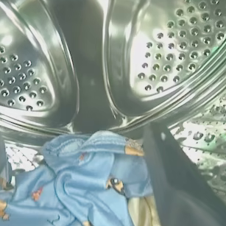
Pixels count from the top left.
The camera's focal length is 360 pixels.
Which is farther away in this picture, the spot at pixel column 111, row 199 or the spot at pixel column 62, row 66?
The spot at pixel column 62, row 66
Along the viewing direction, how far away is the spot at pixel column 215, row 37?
Around 47.6 centimetres
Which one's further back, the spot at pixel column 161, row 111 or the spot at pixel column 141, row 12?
The spot at pixel column 161, row 111
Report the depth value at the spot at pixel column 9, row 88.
Around 46.7 centimetres
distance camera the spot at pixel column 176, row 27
Around 45.9 centimetres
